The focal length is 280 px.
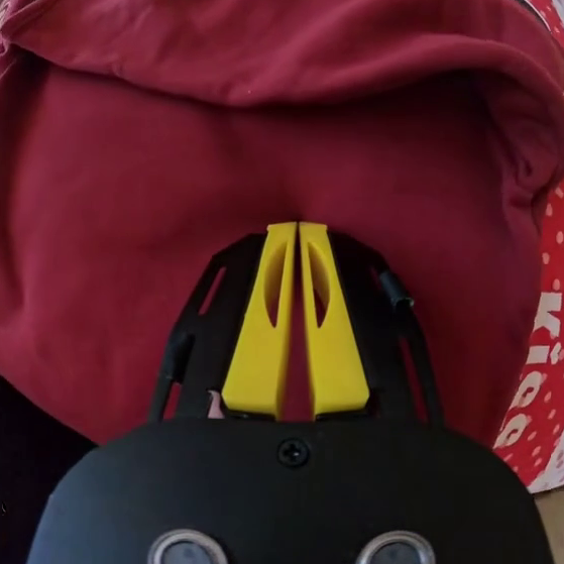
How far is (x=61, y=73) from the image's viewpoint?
0.459ft

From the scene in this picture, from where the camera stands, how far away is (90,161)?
14.6cm

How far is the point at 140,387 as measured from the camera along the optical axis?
15.5 centimetres

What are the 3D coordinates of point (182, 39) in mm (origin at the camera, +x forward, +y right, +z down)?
(129, -66, -148)

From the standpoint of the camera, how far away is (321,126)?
0.14 meters

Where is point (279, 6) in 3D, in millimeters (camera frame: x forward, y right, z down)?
(121, -4, -168)

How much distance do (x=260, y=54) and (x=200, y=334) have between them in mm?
151

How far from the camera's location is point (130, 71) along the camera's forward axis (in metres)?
0.13

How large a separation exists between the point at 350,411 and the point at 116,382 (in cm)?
15.3

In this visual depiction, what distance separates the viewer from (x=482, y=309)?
130 mm

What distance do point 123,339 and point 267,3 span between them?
0.741 ft

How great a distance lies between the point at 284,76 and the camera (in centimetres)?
11.9

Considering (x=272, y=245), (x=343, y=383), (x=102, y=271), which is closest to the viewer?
(x=343, y=383)

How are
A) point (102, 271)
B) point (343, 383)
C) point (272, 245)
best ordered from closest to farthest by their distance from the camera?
1. point (343, 383)
2. point (272, 245)
3. point (102, 271)

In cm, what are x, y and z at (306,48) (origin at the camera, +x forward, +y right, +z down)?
(11.2, 1.1, -11.7)

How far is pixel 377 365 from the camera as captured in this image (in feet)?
0.23

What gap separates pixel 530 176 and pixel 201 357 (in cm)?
15.9

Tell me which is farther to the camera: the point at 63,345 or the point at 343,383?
the point at 63,345

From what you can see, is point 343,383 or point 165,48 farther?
point 165,48

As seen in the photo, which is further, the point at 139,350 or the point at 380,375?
the point at 139,350

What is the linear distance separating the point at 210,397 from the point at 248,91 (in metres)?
0.14

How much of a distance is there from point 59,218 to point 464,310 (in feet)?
0.82

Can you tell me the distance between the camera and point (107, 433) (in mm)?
160
